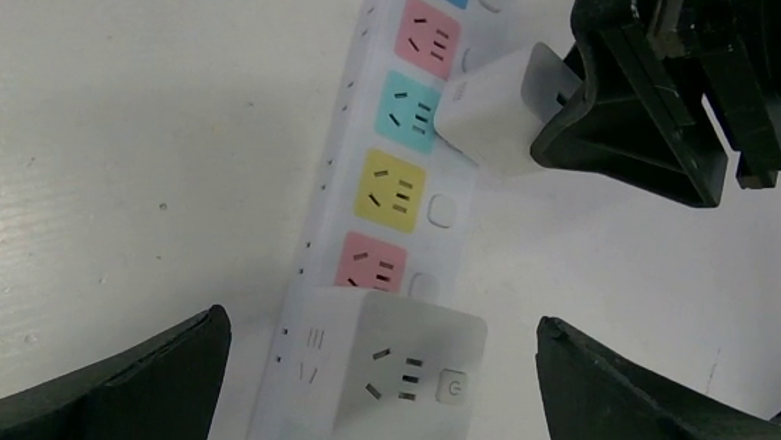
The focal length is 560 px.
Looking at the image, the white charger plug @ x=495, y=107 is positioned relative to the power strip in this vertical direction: up.
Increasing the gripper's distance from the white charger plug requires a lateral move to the left.
